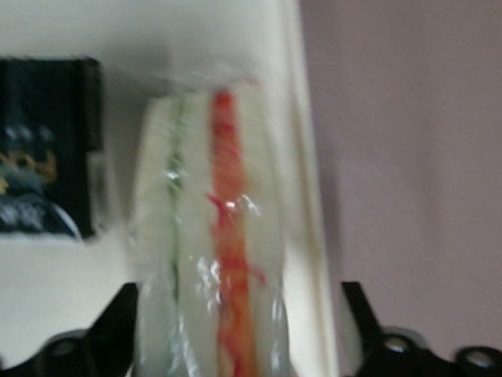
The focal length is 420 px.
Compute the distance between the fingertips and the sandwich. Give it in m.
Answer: 0.038 m
